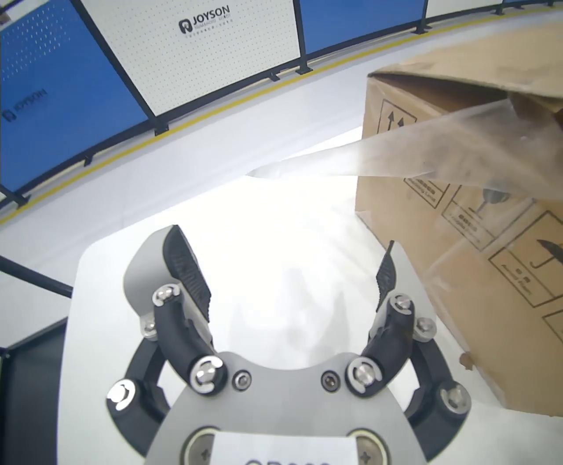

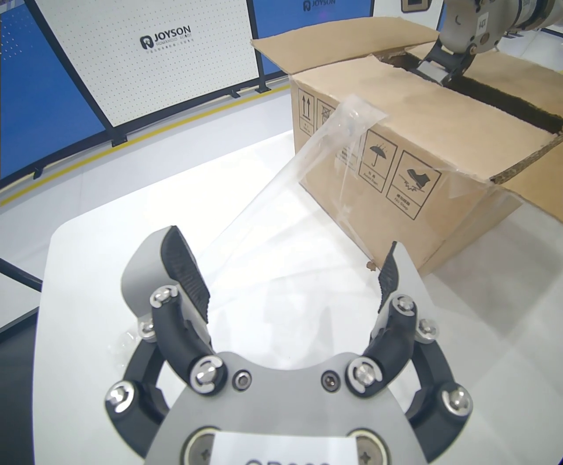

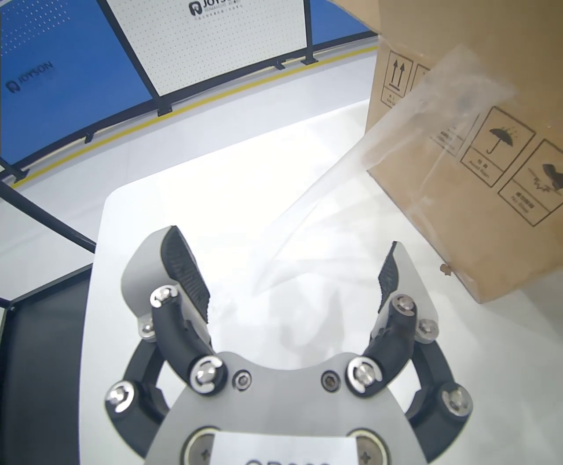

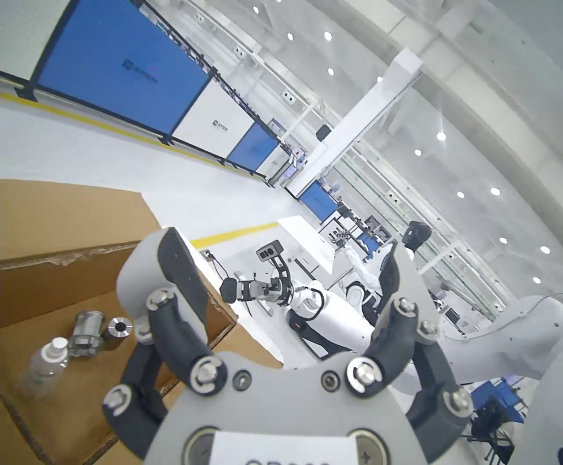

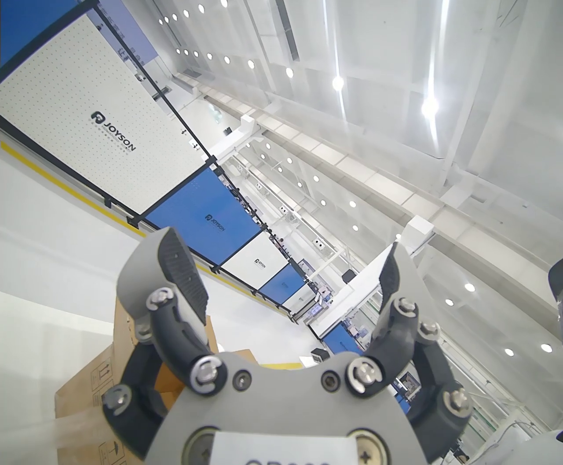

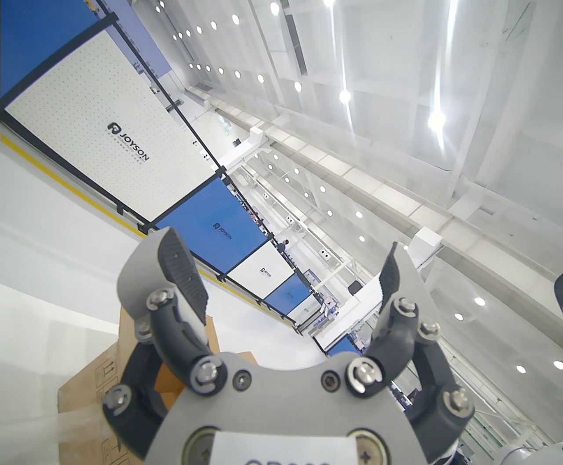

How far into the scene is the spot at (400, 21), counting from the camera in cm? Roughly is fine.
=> 579 centimeters
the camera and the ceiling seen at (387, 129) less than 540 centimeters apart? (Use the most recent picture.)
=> nope
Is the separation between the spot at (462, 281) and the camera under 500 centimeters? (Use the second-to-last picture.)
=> nope
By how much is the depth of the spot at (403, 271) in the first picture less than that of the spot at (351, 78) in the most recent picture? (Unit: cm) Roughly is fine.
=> 821 centimeters
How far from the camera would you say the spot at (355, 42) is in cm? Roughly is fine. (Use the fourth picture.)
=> 706 centimeters
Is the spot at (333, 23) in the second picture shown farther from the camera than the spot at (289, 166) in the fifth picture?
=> nope
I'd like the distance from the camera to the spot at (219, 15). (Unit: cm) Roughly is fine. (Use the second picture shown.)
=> 163 centimeters
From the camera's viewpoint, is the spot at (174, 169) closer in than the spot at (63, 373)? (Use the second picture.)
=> nope
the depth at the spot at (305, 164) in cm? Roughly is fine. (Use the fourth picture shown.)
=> 763 centimeters
